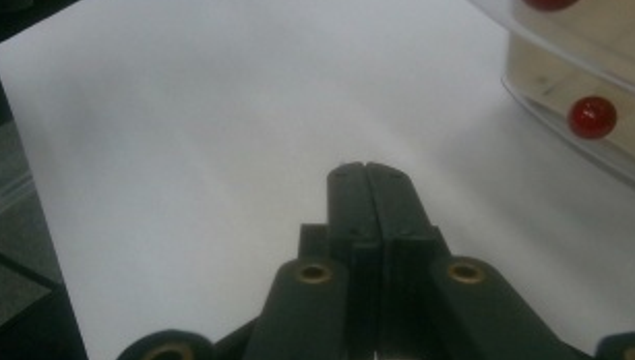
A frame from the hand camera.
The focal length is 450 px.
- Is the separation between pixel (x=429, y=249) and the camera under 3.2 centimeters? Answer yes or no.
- No.
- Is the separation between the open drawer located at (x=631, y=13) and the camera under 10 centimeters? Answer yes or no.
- No.
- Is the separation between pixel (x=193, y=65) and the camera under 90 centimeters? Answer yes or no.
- Yes.
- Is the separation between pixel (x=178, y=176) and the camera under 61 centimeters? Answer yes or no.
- Yes.
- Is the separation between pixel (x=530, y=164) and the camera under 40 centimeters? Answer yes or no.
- Yes.
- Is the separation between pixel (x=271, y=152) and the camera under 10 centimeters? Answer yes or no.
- No.
